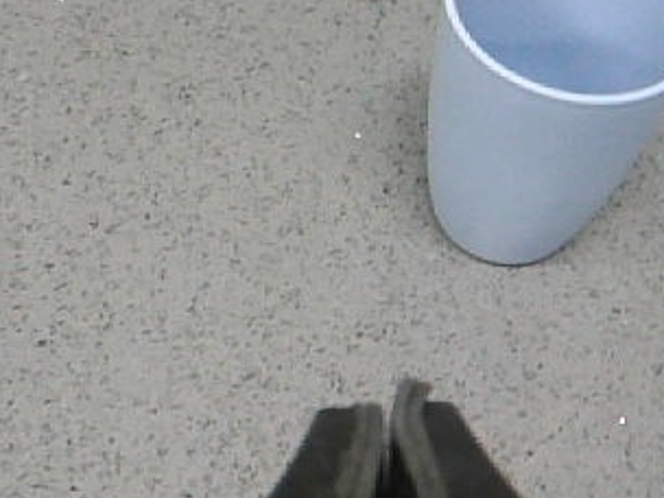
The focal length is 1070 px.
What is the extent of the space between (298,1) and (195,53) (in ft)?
0.175

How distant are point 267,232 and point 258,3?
117mm

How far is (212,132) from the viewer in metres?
0.409

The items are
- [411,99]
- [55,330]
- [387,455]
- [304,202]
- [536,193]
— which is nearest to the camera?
[387,455]

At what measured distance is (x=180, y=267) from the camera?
0.374 meters

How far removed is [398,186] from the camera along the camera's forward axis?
40.2 centimetres

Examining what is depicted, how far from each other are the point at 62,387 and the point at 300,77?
0.157m

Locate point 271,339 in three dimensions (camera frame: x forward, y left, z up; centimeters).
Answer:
(36.1, 2.0, -3.0)

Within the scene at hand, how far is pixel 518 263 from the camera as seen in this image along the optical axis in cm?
38.2

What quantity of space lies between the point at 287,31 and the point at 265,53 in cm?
1.6

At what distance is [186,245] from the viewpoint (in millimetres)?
379

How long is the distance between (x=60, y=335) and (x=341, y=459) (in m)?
0.265

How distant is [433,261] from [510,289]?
0.029m

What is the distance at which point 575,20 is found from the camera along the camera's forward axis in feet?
1.180

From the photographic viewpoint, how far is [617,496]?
0.339 meters

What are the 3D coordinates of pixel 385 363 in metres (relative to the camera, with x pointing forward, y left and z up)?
(0.359, -0.018, -0.038)

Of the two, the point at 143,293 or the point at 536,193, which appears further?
the point at 143,293

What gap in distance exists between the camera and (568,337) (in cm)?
37.1

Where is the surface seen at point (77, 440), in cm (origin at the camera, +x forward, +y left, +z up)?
(33.7, 7.8, -5.9)

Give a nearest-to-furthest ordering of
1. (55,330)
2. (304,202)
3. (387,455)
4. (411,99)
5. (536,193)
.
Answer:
1. (387,455)
2. (536,193)
3. (55,330)
4. (304,202)
5. (411,99)

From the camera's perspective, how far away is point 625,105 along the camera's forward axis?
0.292m

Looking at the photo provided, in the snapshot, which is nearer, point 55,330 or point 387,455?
point 387,455

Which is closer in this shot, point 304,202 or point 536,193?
point 536,193
